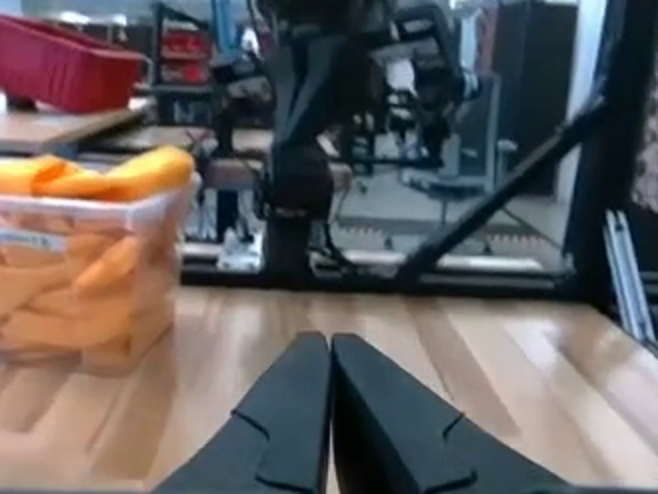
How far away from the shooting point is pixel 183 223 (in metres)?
0.603

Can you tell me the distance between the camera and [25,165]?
1.731 feet

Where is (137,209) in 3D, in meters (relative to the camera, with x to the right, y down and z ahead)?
(-0.149, -0.029, 0.492)

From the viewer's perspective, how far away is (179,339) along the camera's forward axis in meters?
0.615

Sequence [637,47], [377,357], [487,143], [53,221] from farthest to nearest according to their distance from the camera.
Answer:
[487,143] → [637,47] → [53,221] → [377,357]

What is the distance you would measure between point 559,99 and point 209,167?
2527mm

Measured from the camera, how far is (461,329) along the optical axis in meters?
0.693

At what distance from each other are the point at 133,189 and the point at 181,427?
19.7 centimetres

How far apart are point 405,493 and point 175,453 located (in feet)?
1.318

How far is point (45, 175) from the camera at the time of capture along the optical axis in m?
0.521

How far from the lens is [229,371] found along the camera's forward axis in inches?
21.92

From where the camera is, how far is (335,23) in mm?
446

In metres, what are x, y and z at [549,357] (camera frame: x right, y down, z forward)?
(0.209, 0.106, 0.640)

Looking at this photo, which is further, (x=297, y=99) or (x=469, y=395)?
(x=469, y=395)

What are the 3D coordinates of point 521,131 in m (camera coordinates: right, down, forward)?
(1.036, -0.631, 3.636)

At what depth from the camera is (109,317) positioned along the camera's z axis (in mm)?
528

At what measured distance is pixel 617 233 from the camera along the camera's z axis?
2.517ft

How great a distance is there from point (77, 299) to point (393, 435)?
19.60 inches

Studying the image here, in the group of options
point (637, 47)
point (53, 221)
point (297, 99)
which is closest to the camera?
point (297, 99)

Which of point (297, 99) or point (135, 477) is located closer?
point (135, 477)

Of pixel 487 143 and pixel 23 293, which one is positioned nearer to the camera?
pixel 23 293

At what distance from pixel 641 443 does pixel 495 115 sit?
10.713ft

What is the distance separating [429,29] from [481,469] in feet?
1.315
